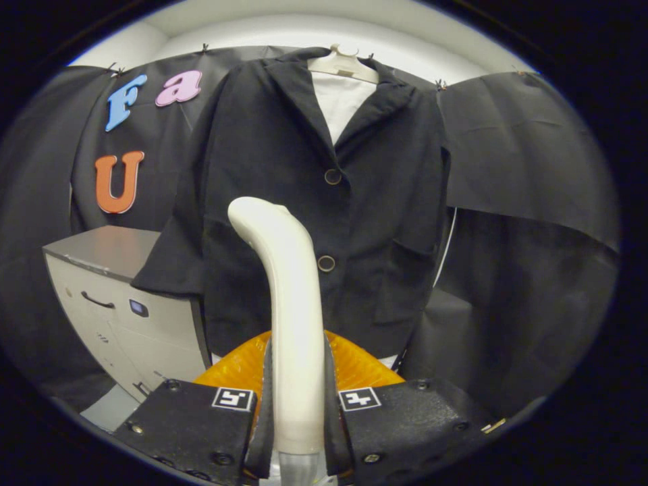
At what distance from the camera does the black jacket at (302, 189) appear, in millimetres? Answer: Somewhere near 261 mm.
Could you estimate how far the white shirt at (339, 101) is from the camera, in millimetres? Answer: The white shirt at (339, 101) sits about 268 mm away.
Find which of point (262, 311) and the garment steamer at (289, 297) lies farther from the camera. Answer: It would be point (262, 311).
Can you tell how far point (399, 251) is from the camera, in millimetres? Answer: Depth: 286 mm.
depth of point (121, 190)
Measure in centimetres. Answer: Its depth is about 53.7 cm.
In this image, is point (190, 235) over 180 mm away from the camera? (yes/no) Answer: Yes
